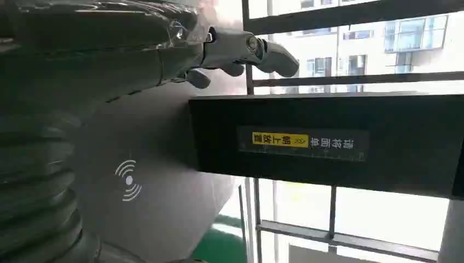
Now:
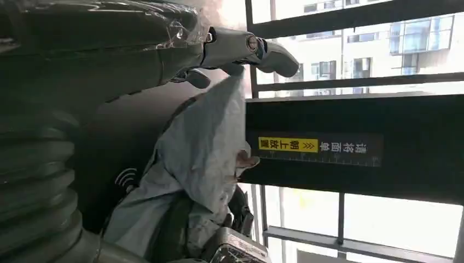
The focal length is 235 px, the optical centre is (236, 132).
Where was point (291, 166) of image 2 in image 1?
[283, 160]
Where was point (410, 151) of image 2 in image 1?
[394, 147]
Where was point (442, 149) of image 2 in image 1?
[423, 146]
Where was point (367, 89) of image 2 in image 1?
[362, 86]
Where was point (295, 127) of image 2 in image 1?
[287, 123]
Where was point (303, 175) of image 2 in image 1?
[294, 169]
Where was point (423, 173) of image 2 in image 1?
[405, 168]
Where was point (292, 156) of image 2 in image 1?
[284, 150]
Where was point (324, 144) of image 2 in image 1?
[314, 139]
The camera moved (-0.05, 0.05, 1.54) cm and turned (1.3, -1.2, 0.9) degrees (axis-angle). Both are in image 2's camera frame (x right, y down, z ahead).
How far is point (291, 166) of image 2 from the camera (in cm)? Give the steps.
Same point in image 1: (283, 160)
Lens distortion: small
Without the rotation = (283, 160) rotated by (-1.3, 1.2, -0.9) degrees = (289, 165)
Disparity in x = 289 - 291 = -2 px, too small to triangulate
Depth by eye ≈ 36.8 cm
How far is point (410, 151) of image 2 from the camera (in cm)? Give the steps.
Same point in image 1: (394, 147)
Lens distortion: small
Without the rotation = (394, 147) rotated by (-1.3, 1.2, -0.9) degrees = (402, 150)
Disparity in x = 402 - 410 = -8 px, too small to triangulate
Depth by eye ≈ 30.5 cm
